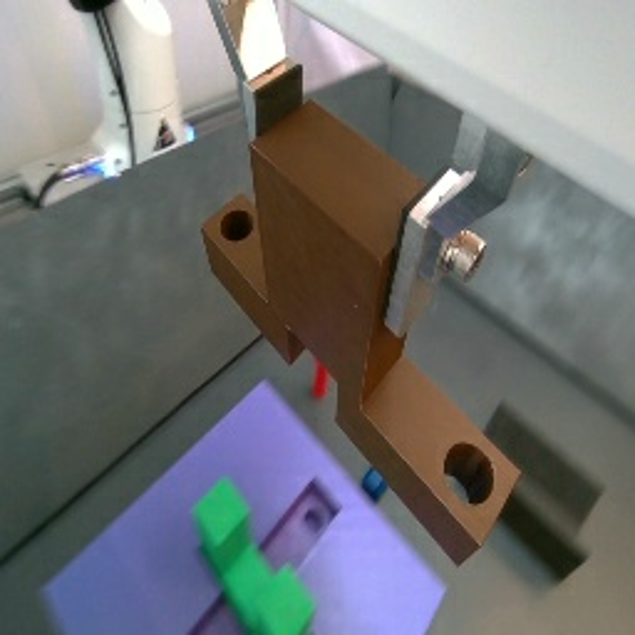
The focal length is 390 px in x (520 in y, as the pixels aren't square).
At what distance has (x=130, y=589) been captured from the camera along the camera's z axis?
1.000 feet

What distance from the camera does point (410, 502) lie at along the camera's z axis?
0.18 metres

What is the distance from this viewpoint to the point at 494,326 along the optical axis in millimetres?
588

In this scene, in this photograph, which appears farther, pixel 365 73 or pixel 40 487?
pixel 365 73

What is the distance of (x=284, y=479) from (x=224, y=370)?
0.556 feet

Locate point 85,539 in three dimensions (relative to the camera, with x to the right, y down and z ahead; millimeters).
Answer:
(-218, 160, 373)

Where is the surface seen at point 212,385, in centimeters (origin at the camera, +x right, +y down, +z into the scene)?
(-12.2, 6.1, 48.4)

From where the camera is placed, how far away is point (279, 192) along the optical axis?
0.14m

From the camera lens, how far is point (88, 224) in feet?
1.28

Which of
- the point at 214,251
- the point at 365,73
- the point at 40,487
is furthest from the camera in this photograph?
the point at 365,73

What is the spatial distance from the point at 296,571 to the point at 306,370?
0.22 meters

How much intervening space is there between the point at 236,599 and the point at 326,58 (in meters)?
0.78

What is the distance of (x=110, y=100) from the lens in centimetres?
54.5

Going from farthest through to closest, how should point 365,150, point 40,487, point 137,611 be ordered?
point 40,487 > point 137,611 > point 365,150

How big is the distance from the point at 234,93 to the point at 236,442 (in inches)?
31.13

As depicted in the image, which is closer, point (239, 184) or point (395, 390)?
point (395, 390)

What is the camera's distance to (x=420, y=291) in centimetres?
12.4

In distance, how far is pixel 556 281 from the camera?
1.844 feet

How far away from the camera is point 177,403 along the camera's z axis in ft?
1.49

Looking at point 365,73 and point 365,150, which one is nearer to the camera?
point 365,150

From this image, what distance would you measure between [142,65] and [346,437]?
1.516ft

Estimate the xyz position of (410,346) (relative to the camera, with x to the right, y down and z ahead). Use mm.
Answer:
(142, 27, 550)

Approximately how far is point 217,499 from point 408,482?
176mm
